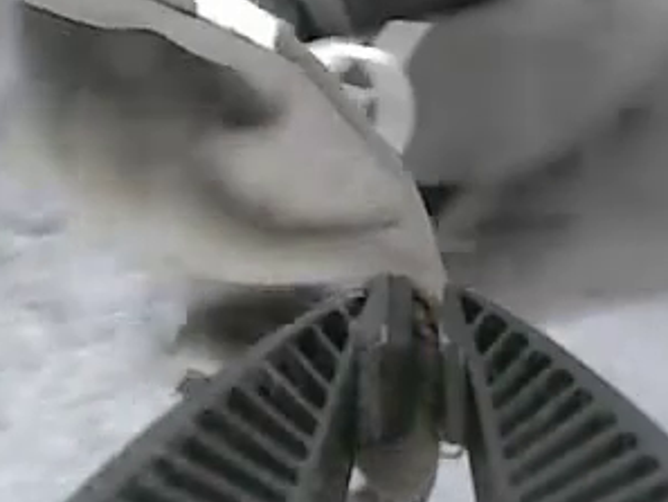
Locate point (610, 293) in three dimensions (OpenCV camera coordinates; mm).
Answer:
(73, 12, 265)

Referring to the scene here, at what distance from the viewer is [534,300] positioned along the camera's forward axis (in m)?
0.265

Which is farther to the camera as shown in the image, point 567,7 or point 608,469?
point 567,7

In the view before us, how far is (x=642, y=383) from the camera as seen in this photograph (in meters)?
0.284

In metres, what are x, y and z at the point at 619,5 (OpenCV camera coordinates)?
(0.074, -0.064, 0.255)

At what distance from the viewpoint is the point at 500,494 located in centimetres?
9.8

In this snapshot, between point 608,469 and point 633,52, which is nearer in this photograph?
point 608,469

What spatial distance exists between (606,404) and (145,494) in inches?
1.81

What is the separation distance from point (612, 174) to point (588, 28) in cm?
3.9

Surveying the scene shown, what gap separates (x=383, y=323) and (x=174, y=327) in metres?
0.170

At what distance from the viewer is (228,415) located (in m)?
0.105

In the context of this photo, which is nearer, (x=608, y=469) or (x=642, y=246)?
(x=608, y=469)

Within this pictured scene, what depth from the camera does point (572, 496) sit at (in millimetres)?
96

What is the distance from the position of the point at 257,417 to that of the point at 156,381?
0.597 feet

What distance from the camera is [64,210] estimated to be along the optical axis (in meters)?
0.275

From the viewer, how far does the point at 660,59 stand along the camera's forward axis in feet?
0.847

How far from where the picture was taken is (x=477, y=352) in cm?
12.2

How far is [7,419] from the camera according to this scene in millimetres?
285

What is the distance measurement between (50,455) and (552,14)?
0.173 m

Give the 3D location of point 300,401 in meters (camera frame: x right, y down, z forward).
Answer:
(-0.003, 0.015, 0.109)
